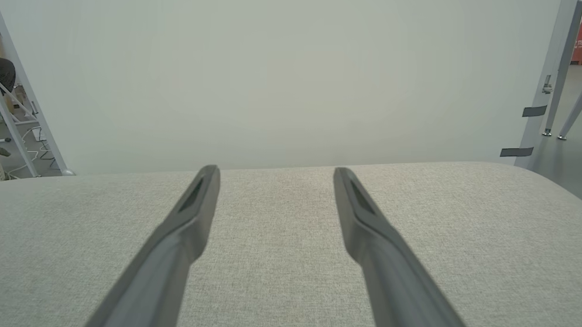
In the actual world, the point at <545, 272> is how far from the point at <531, 74>?
A: 96 millimeters
B: 211 millimeters
C: 463 millimeters
D: 1014 millimeters
C
Not the pixel distance, the real one: how far is the point at <456, 110> from the point at <301, 245>?
A: 490 millimeters
B: 1067 millimeters
A
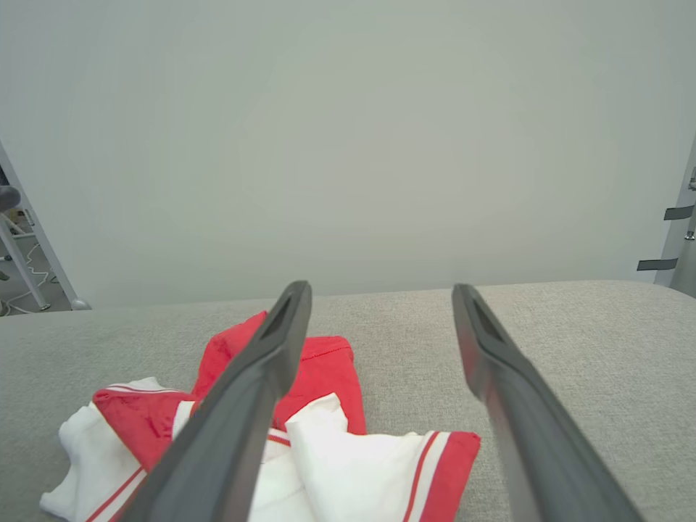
In the actual world, the garment at <320, 370> is how far from the point at <161, 436>?
A: 164 millimeters
B: 108 millimeters
C: 47 millimeters
D: 71 millimeters
B
Not the pixel distance, the real one: how far is the point at <226, 276> from the pale wall panel at <341, 144>?
A: 345 millimeters
B: 491 millimeters
A
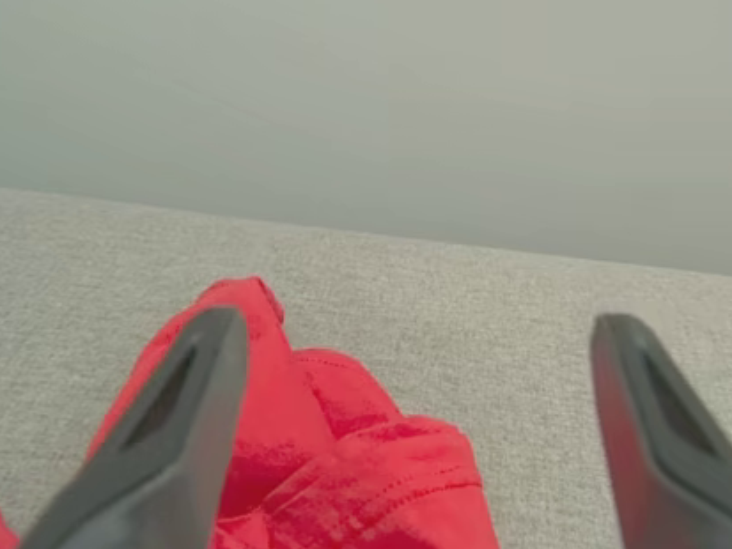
In the actual world, the point at <497, 415> is how far from the point at <73, 544>?
A: 155 millimeters
B: 252 millimeters
C: 408 millimeters
D: 662 millimeters
B
Not the pixel distance, the real one: how far is the point at <564, 473> from the point at <0, 401>?
A: 349 millimeters
B: 191 millimeters
B
